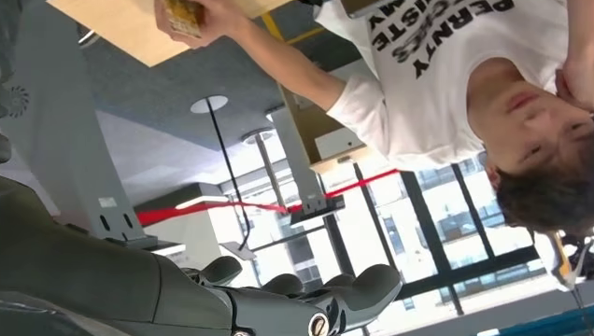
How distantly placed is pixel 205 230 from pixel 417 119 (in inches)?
173.72

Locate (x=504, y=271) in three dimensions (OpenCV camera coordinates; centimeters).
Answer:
(212.2, 106.0, 416.6)

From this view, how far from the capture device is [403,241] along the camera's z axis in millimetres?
4491

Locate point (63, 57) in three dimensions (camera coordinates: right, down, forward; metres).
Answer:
(-0.722, -0.343, 1.217)

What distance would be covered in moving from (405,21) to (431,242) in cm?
393.9

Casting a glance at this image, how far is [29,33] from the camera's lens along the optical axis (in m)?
1.131

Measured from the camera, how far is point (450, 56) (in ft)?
2.502

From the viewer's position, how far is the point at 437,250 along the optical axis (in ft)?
14.375

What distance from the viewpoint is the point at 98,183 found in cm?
111.9

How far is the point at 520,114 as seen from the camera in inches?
24.34

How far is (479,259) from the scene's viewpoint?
4.255m

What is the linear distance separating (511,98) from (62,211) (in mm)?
1055

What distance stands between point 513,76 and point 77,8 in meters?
0.675

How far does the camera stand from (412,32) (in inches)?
32.22

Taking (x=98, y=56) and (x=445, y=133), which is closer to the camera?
(x=445, y=133)

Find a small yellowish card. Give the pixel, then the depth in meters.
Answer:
[180,4], 0.538 meters
